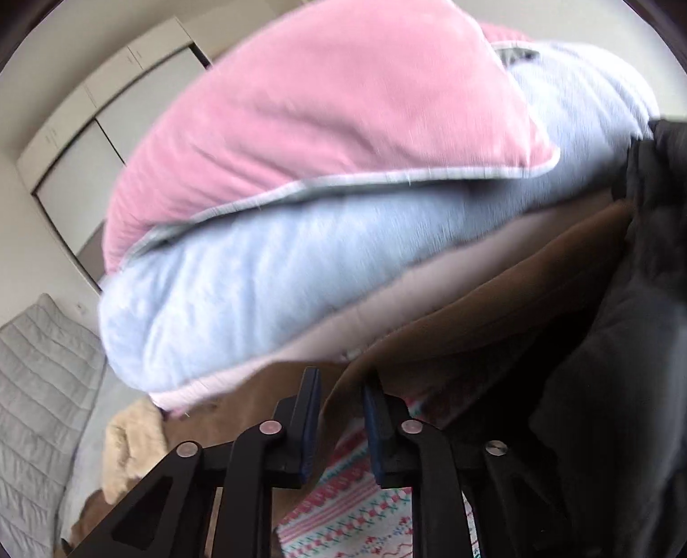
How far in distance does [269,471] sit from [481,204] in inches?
9.19

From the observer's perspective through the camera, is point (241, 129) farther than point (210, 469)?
Yes

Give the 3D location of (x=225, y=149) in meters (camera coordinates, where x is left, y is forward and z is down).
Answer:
(0.108, 0.220, -0.123)

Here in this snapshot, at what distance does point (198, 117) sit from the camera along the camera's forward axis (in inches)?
8.60

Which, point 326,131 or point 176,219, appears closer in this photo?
point 326,131

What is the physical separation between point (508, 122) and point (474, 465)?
0.204m

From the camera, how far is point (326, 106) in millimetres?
184

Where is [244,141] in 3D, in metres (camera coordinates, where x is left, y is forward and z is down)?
(0.086, 0.213, -0.124)

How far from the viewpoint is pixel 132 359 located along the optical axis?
319 mm

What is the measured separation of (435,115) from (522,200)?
0.348 feet

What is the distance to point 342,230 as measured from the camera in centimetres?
24.3

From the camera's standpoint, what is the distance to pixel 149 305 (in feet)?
1.054

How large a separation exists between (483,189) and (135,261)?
0.452 m

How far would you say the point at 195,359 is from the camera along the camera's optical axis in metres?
0.324

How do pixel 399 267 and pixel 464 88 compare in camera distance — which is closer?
pixel 464 88

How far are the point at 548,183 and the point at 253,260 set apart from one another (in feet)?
0.962

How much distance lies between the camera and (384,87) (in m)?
0.167

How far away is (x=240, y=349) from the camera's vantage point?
0.310 metres

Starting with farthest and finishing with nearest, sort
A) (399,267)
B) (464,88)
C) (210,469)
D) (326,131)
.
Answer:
(399,267) → (326,131) → (464,88) → (210,469)

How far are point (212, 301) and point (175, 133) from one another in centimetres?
20.3

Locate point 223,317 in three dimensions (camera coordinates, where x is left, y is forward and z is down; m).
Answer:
(0.141, 0.301, 0.044)

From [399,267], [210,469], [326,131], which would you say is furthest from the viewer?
[399,267]

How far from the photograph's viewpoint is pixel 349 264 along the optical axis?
9.97 inches
